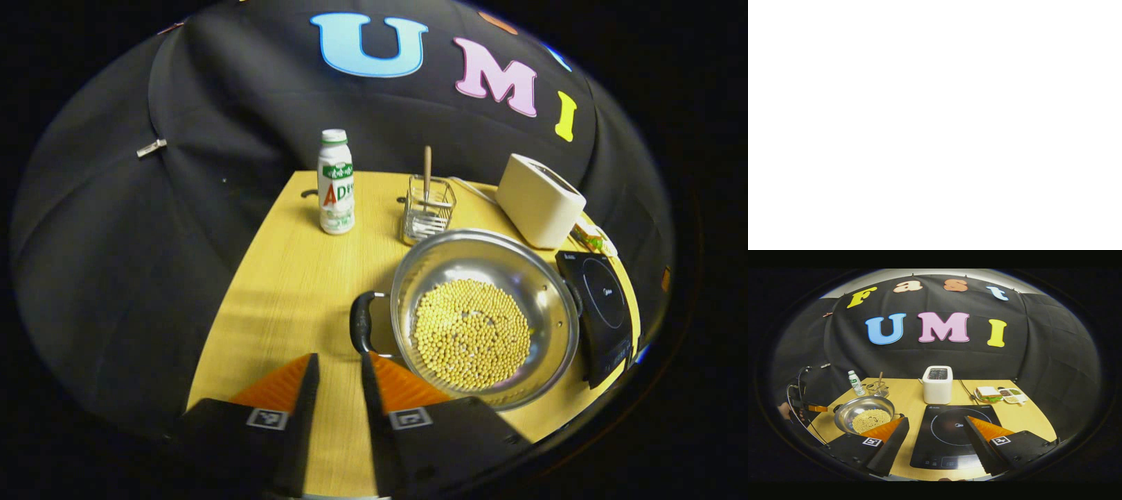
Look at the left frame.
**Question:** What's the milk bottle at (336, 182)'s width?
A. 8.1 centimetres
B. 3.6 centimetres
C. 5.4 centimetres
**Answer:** C

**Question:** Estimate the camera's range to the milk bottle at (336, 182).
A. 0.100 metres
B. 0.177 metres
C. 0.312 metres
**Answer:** C

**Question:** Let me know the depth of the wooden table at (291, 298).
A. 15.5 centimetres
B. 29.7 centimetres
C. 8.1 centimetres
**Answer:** B

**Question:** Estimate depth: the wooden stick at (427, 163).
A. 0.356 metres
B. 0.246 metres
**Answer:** A

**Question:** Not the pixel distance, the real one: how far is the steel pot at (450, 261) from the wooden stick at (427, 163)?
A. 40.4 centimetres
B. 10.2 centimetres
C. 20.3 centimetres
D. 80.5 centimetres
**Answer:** C

